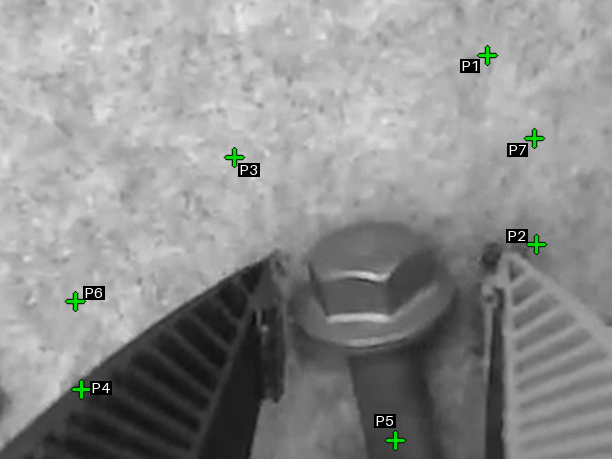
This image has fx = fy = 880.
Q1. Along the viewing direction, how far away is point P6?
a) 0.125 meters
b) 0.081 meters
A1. a)

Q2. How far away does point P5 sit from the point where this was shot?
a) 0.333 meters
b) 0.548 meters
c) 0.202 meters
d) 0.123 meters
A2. d)

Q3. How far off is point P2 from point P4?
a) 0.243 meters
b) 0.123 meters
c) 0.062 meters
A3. c)

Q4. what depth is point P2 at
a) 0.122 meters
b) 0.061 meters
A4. a)

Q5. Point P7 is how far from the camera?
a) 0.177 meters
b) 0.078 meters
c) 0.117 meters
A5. c)

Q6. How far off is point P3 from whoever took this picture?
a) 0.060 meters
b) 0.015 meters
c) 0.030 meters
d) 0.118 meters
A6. d)

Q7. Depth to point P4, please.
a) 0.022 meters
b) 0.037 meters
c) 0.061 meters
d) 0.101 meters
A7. d)

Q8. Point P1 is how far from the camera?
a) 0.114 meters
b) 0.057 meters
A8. a)

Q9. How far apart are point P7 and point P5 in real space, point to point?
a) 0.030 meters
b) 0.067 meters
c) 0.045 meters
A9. c)

